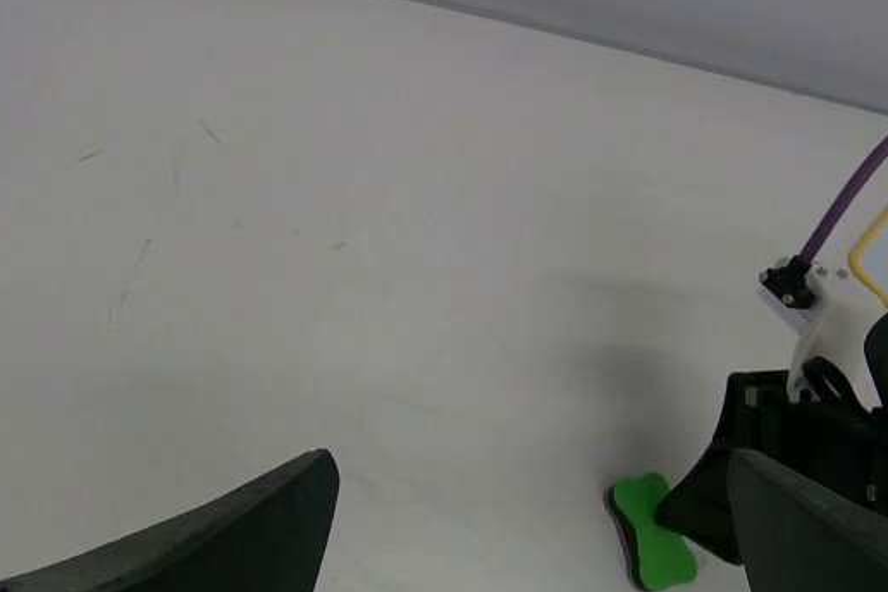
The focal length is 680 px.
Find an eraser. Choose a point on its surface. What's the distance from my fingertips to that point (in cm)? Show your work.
Where the fingertips would meet: at (531, 465), depth ≈ 14.9 cm
Eraser: at (651, 536), depth ≈ 41.9 cm
Forward = object depth - fingertip depth = 41.9 - 14.9 = 27.0 cm
Right of the fingertips ≈ 7.1 cm
Down from the fingertips ≈ 7.5 cm
Straight-line distance = sqrt(forward^2 + right^2 + down^2) = sqrt(27.0^2 + 7.1^2 + 7.5^2) = 28.9 cm
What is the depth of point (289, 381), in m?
0.406
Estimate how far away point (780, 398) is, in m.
0.320
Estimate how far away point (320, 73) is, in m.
0.513
